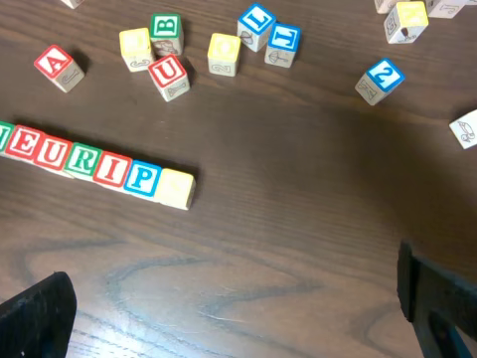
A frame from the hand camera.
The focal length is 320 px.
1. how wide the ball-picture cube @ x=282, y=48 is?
2.9 cm
